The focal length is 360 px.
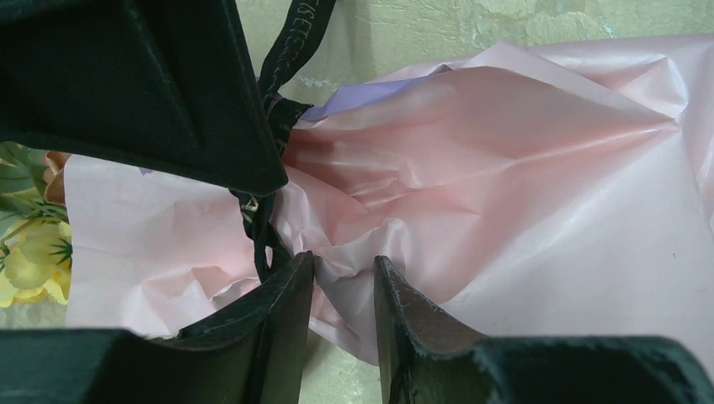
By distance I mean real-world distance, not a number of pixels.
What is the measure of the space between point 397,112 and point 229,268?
12.0 centimetres

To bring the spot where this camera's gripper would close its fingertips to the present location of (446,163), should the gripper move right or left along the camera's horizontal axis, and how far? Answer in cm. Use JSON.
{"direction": "right", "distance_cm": 4.3}

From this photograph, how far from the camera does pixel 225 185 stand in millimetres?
124

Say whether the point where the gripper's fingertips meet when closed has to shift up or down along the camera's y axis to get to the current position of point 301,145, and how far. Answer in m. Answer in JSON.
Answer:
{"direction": "up", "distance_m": 0.050}

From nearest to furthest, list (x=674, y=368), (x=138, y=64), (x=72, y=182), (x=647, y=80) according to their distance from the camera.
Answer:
(x=674, y=368)
(x=138, y=64)
(x=647, y=80)
(x=72, y=182)

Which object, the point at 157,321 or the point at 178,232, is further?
the point at 157,321

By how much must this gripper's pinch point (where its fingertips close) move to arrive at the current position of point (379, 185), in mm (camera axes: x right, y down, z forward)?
(15, -32, 15)

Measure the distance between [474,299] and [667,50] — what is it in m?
0.111

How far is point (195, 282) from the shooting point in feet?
0.639

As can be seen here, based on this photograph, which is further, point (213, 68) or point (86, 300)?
point (86, 300)

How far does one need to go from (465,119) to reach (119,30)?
11.4 centimetres

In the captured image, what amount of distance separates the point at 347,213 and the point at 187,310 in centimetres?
11.4

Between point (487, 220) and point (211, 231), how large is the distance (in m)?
0.133

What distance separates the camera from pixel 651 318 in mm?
121

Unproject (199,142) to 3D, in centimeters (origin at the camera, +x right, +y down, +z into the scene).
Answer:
(-4.9, -1.8, 10.9)

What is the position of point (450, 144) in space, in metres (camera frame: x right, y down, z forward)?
(0.037, -0.025, 0.151)

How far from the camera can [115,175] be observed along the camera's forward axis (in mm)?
167

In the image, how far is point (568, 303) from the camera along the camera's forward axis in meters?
0.123

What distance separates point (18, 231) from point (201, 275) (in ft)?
0.475

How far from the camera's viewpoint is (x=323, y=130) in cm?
15.4

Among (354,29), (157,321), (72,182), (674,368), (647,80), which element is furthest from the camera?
(354,29)

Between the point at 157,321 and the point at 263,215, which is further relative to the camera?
the point at 157,321

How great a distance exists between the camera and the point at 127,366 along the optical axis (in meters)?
0.038

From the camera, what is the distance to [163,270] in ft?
0.657

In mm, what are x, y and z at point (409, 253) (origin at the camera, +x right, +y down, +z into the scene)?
(19, 20, 142)

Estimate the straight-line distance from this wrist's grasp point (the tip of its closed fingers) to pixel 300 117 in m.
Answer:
0.064

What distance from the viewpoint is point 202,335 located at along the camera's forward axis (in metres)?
0.070
